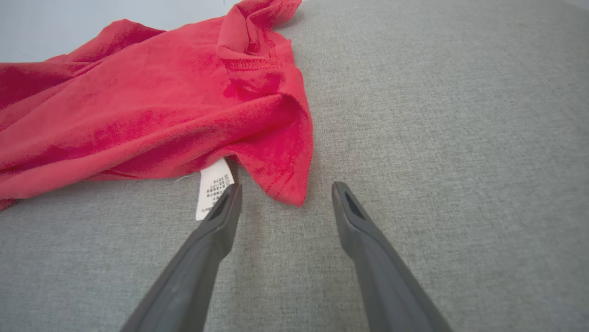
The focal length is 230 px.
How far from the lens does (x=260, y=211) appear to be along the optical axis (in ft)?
0.395

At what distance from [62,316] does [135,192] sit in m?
0.075

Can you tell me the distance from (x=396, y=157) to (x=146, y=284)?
0.479ft

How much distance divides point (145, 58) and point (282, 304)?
23.0 centimetres

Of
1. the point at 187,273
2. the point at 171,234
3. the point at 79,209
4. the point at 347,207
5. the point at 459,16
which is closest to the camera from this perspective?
the point at 187,273

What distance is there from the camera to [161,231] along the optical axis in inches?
4.87

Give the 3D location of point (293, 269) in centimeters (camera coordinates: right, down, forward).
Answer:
(-0.1, 4.0, 10.4)

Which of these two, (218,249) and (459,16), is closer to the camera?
(218,249)

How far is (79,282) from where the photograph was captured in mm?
118

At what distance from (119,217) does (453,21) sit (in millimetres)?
307

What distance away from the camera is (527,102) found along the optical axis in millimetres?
127

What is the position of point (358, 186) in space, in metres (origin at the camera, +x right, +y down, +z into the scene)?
(0.033, 0.001, 0.117)

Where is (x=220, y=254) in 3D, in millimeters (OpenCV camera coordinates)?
(-28, 26, 84)

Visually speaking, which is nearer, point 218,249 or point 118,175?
point 218,249

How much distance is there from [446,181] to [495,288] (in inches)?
1.94

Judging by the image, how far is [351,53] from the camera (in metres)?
0.185

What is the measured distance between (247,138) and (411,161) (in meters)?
0.094

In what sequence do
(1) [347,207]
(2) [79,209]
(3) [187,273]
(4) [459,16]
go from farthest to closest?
(4) [459,16]
(2) [79,209]
(1) [347,207]
(3) [187,273]

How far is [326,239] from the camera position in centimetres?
10.8

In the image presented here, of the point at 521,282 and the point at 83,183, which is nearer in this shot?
the point at 521,282

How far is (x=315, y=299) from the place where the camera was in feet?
0.322

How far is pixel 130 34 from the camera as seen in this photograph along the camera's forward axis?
0.225 metres

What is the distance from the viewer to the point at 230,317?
99mm
